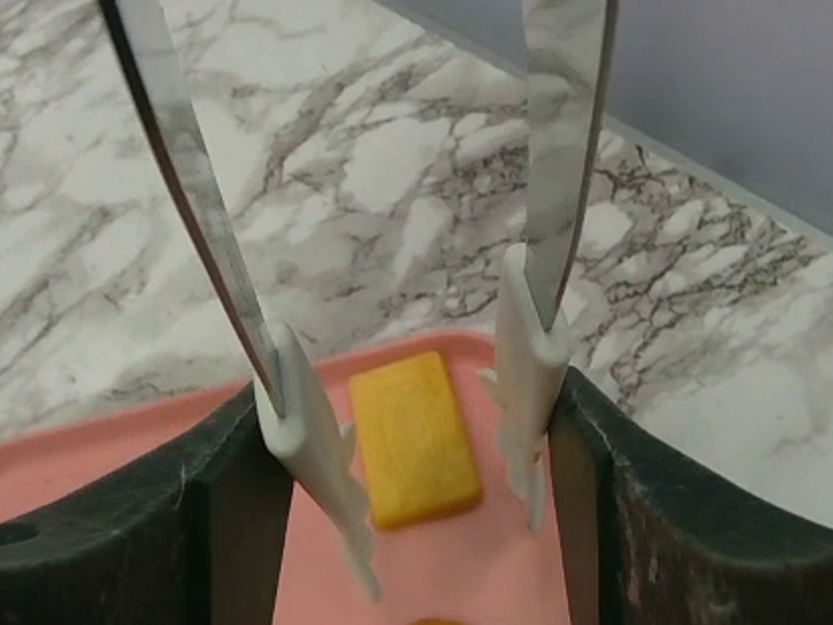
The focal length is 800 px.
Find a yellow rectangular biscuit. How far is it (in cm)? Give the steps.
Pixel: (411, 435)
Opposite edges: (392, 365), (431, 516)
Size in the image = √((431 - 392)² + (516 - 365)²) = 156 px
Physical size ≈ 5.4 cm
Depth = focal length · physical size / size in the image = 800 · 5.4 / 156 = 27.7 cm
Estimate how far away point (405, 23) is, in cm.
39.9
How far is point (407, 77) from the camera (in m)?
0.377
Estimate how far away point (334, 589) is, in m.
0.246
